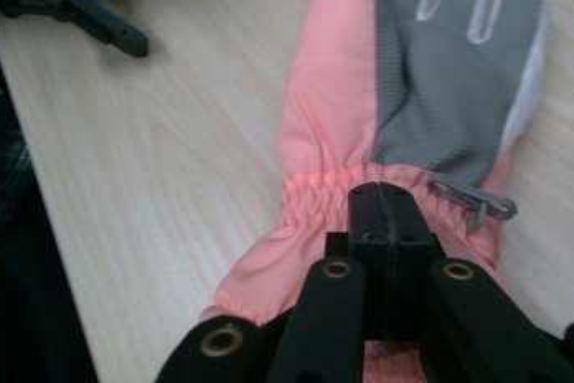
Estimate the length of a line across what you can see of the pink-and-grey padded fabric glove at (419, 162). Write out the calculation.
Physical size ≈ 9.7 cm
Edge pixels: (281, 135), (506, 180)
Size in the image = sqrt((506 - 281)^2 + (180 - 135)^2) = 229 px
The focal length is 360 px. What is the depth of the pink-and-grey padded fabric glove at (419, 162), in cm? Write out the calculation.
Depth = focal length * physical size / size in the image = 360 * 9.7 / 229 = 15.2 cm
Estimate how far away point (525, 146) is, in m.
0.154
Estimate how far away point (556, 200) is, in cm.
14.3
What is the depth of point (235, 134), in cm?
18.8
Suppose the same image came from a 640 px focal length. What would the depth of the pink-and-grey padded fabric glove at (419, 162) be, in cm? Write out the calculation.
Depth = focal length * physical size / size in the image = 640 * 9.7 / 229 = 27.1 cm
